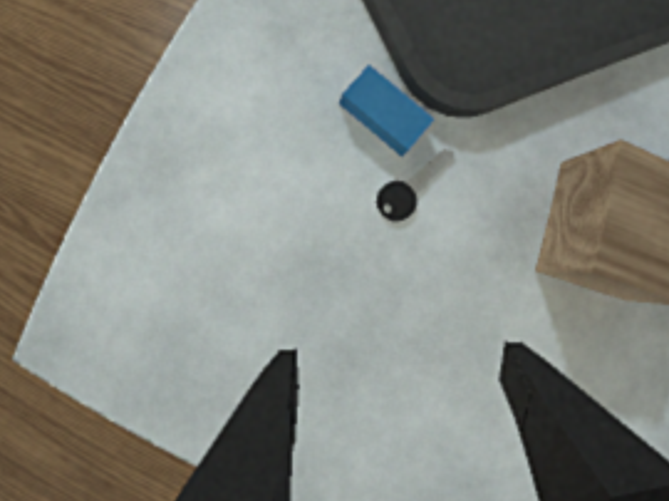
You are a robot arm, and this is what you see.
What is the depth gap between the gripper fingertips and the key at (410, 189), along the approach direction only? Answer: 12.4 centimeters
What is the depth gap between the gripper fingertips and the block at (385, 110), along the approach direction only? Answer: 12.6 centimeters
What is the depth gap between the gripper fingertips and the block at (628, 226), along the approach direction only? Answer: 7.1 centimeters
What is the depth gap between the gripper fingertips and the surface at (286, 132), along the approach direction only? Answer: 13.5 centimeters
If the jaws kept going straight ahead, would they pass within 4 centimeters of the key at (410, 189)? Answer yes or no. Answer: Yes
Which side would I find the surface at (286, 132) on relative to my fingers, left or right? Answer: Left
